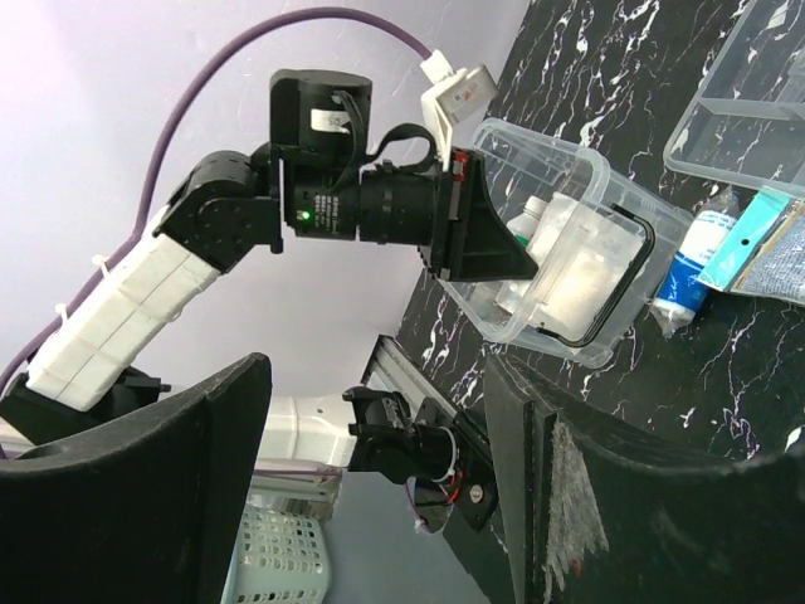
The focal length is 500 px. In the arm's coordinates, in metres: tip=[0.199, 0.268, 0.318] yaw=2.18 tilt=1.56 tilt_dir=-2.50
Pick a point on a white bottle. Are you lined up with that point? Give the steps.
White bottle: at (523, 225)
Going straight down, the gripper lands: right of the picture
Error right in the picture ≈ -0.137 m
Error up in the picture ≈ 0.319 m
Picture right, in the arm's axes = (cos(yaw), sin(yaw)) = (cos(2.18), sin(2.18)) = (-0.572, 0.820)
Picture up, in the arm's axes = (-sin(yaw), cos(yaw)) = (-0.820, -0.572)
Move = error right × picture right + error up × picture up = -0.137 × (-0.572, 0.820) + 0.319 × (-0.820, -0.572) = (-0.183, -0.295) m
Target = tip + move = (0.199, 0.268) + (-0.183, -0.295) = (0.016, -0.027) m
Length of the move = √((-0.183)² + (-0.295)²) = 0.347 m
Lined up (within 0.02 m)? 0.347 ≥ 0.02, so no
